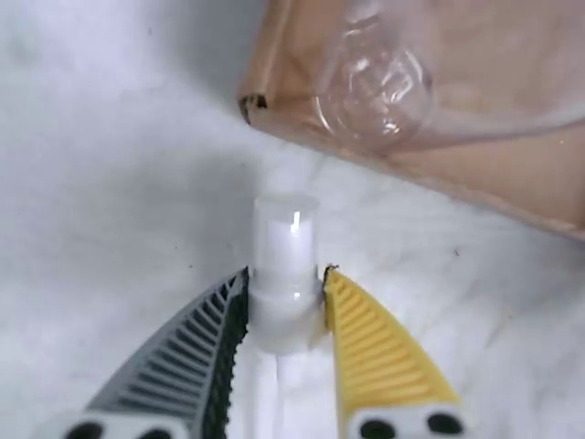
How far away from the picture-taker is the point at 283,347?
0.122 metres

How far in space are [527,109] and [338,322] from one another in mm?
110

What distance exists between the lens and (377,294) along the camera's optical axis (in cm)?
14.9

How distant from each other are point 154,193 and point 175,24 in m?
0.057

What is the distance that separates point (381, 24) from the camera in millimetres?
143

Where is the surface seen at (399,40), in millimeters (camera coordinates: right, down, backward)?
(37, -62, -143)

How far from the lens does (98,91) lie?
13.7cm

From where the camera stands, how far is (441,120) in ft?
0.484

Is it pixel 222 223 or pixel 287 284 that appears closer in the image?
pixel 287 284

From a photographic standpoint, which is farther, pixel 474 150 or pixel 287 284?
pixel 474 150

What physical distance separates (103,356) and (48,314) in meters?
0.023

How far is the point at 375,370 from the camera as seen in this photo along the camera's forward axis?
0.091 meters

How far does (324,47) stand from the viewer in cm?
14.0

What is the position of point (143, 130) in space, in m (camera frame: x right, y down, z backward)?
(-0.050, -0.031, -0.139)

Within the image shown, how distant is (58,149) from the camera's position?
13.6 centimetres

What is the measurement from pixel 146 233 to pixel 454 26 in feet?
0.424

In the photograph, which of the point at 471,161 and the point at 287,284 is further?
the point at 471,161

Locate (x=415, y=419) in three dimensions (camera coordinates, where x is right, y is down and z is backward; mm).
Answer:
(22, 36, -76)

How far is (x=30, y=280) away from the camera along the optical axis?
5.36 inches

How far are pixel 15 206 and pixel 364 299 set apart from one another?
0.377 feet

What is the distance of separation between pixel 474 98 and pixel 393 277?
71mm
